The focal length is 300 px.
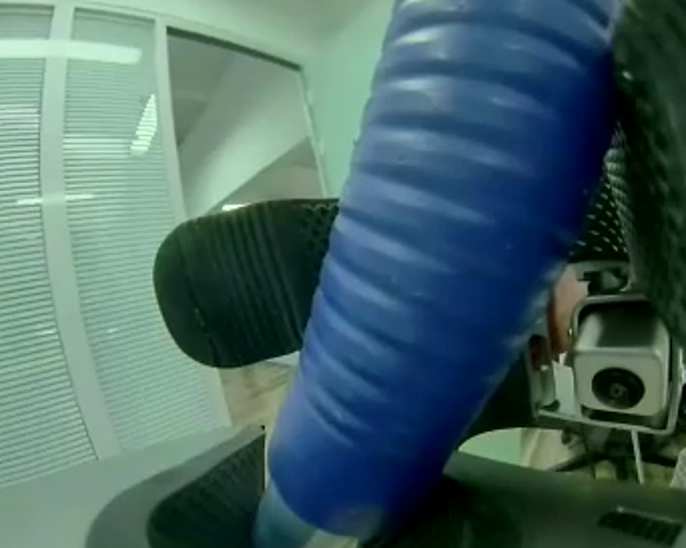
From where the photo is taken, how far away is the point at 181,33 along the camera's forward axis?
1.168 m

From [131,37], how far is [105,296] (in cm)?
119.4

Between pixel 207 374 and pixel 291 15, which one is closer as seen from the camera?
pixel 207 374

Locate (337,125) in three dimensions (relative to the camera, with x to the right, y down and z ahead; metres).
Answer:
(-0.013, -0.880, 1.698)

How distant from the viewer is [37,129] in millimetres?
701

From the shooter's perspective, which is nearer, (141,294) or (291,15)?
(141,294)

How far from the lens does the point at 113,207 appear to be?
91.3cm

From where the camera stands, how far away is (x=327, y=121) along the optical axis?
1734 mm

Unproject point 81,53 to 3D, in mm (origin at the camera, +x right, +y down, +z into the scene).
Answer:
(-1047, -944, 807)

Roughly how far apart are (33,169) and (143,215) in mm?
449

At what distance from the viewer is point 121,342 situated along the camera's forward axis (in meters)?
0.884

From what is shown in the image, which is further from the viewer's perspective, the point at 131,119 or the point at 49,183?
the point at 131,119

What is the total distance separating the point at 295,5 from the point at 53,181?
208.2 centimetres

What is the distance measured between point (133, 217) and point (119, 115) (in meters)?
0.448

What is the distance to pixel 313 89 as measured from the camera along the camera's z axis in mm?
1759

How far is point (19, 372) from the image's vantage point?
612mm

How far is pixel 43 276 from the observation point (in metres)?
0.712
